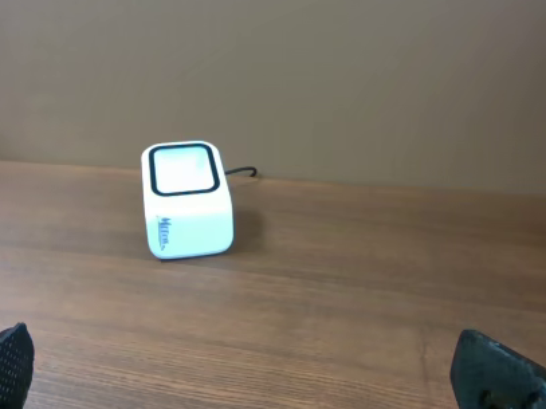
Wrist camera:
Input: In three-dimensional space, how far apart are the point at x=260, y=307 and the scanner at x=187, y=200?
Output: Roughly 13.2 cm.
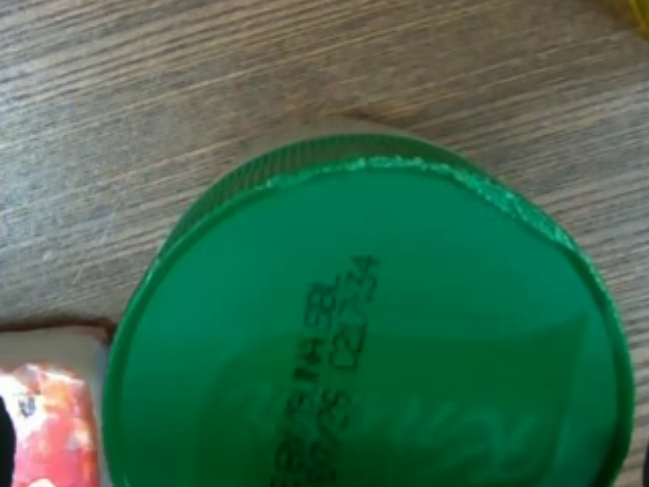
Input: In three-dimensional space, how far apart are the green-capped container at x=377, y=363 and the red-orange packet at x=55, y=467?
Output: Roughly 9.6 cm.
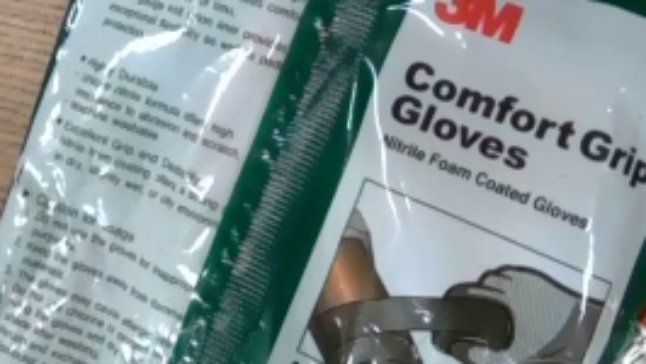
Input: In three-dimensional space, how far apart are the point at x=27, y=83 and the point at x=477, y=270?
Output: Roughly 11.3 cm.
